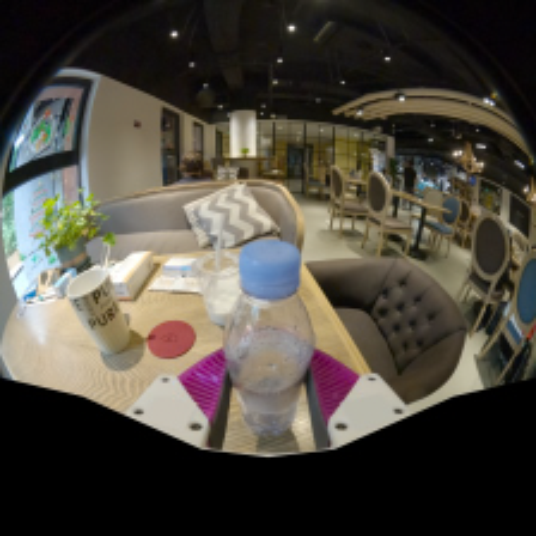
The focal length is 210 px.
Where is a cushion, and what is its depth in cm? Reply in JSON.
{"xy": [242, 218], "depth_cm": 122.7}
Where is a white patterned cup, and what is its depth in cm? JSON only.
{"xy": [92, 297], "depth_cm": 21.3}
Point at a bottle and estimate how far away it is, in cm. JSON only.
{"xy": [269, 336], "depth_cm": 9.1}
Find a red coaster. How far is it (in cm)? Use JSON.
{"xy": [168, 338], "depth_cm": 31.4}
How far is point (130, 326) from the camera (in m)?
0.33
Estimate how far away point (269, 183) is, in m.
1.41
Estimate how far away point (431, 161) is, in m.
4.35
